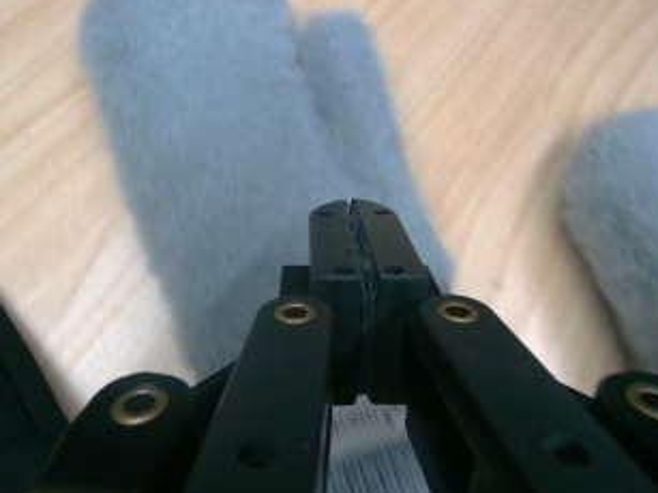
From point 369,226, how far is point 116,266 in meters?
0.101

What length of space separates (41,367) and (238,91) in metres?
0.120

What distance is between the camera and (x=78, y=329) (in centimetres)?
15.0

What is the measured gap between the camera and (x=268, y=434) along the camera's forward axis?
5.2 cm

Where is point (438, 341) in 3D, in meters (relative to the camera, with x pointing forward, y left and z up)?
(0.069, -0.016, -0.014)

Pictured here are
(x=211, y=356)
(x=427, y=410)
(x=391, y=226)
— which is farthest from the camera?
(x=211, y=356)

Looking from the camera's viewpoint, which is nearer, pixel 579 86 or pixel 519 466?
pixel 519 466

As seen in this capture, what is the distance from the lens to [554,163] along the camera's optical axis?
189 mm

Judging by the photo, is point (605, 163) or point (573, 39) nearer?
point (605, 163)

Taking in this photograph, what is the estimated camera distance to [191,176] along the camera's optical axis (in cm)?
16.8

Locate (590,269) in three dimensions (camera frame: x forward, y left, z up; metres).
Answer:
(0.172, -0.096, -0.008)

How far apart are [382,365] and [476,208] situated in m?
0.109

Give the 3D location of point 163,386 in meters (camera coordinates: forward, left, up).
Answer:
(0.062, 0.022, -0.019)

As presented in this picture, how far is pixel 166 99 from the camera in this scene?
0.177m

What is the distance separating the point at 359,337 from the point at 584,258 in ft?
0.416

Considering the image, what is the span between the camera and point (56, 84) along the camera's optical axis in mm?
185

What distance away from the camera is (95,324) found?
151 millimetres

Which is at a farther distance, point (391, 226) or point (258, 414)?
point (391, 226)

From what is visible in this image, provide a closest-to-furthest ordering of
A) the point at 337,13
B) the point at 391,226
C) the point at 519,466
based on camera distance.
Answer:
the point at 519,466
the point at 391,226
the point at 337,13

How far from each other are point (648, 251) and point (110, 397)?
0.497 ft

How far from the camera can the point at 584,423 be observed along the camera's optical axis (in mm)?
53

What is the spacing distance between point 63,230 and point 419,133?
0.139 meters

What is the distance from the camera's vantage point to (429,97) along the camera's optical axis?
0.196 meters
